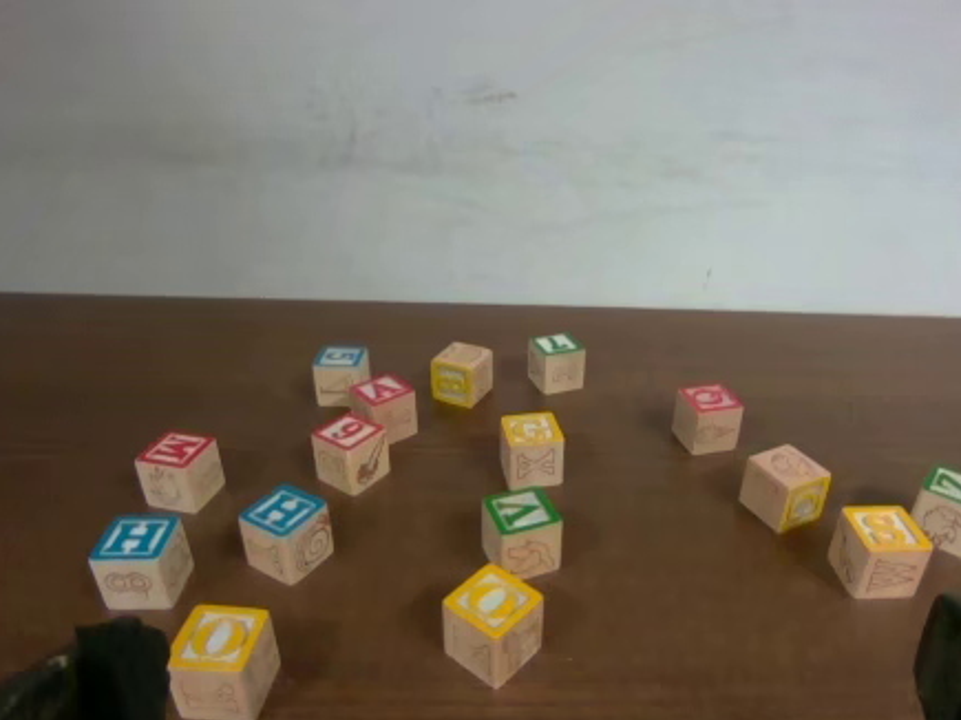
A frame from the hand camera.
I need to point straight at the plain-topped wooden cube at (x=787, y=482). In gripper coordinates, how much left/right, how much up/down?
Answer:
0.134 m to the right, 0.125 m down.
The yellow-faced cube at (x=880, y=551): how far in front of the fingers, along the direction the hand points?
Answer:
0.187 m.
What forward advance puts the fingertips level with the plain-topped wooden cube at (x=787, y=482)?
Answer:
0.235 m.
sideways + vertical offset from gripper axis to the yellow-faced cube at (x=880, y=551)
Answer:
0.161 m to the right, 0.130 m down.
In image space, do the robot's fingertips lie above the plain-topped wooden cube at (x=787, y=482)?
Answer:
No.
